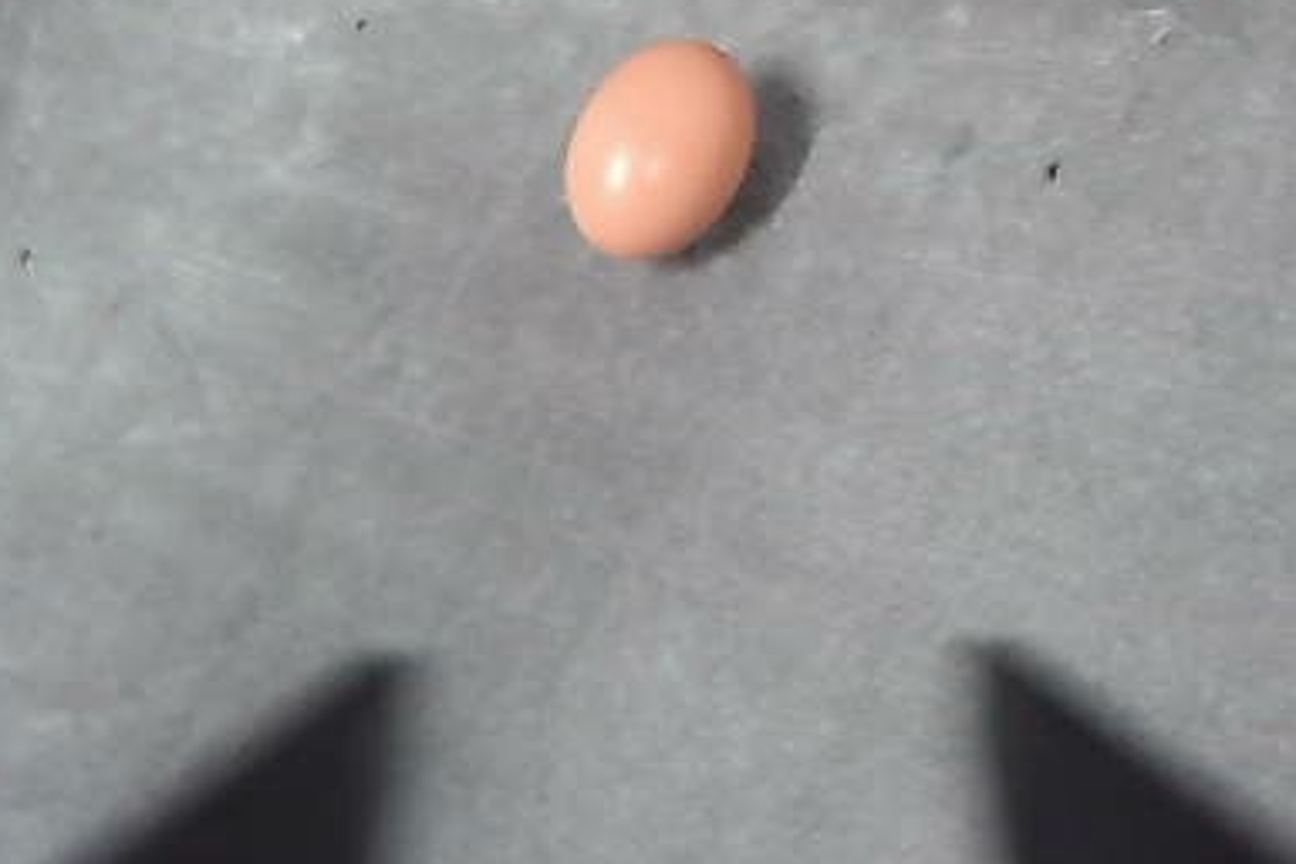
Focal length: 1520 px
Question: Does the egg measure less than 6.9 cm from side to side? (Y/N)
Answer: Y

